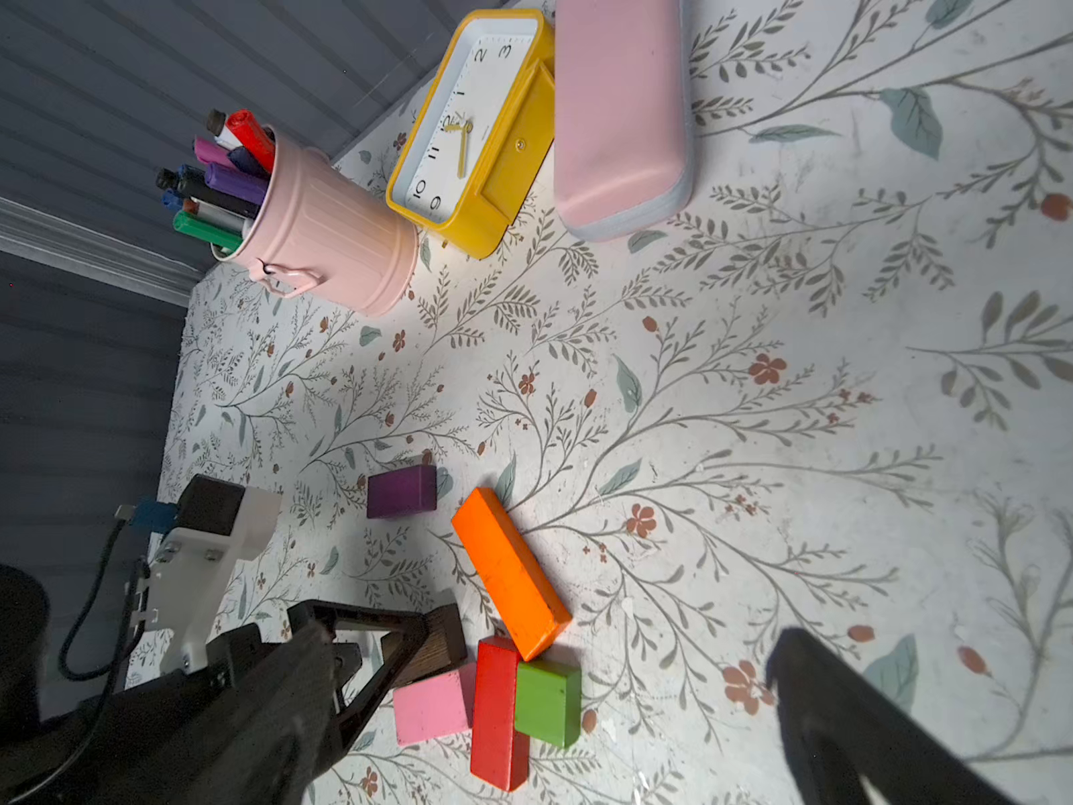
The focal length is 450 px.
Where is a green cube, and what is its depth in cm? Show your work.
Location: (548, 683)
Edges: (515, 702), (579, 705)
Span in pixels = sqrt((579 - 515)**2 + (705 - 702)**2) = 64 px
Physical span ~ 3.3 cm
Depth = focal length * physical span / span in pixels = 450 * 3.3 / 64 = 23.2 cm
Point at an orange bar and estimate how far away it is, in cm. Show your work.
Location: (535, 616)
Edges: (464, 504), (551, 643)
Span in pixels = sqrt((551 - 464)**2 + (643 - 504)**2) = 164 px
Physical span ~ 8.9 cm
Depth = focal length * physical span / span in pixels = 450 * 8.9 / 164 = 24.4 cm
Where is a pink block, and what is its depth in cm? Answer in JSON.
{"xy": [432, 702], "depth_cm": 26.0}
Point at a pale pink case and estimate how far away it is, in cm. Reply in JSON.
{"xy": [625, 124], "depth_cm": 22.6}
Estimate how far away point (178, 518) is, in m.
0.224
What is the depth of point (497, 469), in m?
0.287
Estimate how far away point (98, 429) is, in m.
0.618
